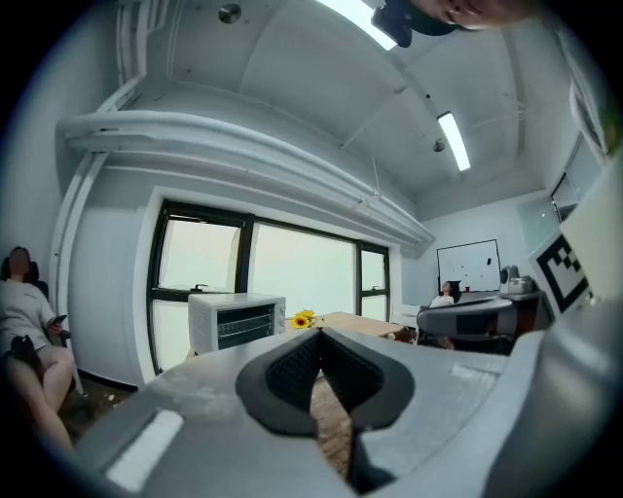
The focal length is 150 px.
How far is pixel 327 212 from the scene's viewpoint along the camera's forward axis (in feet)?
5.685

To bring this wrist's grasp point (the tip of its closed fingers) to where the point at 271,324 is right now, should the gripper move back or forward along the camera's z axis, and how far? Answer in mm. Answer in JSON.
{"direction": "forward", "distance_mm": 591}

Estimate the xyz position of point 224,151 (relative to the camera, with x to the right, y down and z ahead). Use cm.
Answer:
(-67.8, -75.6, 86.0)

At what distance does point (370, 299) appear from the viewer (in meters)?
2.351

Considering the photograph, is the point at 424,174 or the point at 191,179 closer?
the point at 191,179

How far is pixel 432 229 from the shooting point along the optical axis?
271.5cm

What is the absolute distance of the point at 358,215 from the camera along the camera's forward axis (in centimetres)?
202.2

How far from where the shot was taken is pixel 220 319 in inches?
18.26

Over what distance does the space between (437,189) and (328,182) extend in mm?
3102

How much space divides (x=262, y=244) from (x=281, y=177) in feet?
2.490

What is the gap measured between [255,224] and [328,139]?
157.6 cm

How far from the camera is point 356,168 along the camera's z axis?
200.7cm

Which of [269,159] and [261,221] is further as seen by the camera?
[261,221]

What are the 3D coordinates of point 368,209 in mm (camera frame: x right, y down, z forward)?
(665, -543, 1749)

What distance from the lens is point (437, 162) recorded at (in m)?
2.023

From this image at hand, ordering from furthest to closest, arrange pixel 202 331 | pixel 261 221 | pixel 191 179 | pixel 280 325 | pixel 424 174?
pixel 424 174
pixel 261 221
pixel 191 179
pixel 280 325
pixel 202 331

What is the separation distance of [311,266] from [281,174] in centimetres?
115.3

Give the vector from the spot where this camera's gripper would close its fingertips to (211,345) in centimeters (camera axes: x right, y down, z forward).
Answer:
(-36.5, 26.8, 28.2)

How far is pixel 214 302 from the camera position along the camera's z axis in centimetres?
44.9

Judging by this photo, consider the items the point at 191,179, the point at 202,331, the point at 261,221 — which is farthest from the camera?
the point at 261,221

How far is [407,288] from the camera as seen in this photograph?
256.4cm

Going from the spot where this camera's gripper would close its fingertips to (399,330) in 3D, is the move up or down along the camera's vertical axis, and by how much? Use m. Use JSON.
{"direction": "down", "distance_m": 0.524}

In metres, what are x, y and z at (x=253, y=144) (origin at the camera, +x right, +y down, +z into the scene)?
(-0.425, -0.744, 0.829)

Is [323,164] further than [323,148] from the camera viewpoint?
No

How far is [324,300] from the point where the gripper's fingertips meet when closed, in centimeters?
190.9

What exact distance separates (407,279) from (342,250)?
1.559 metres

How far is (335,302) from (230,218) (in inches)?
67.30
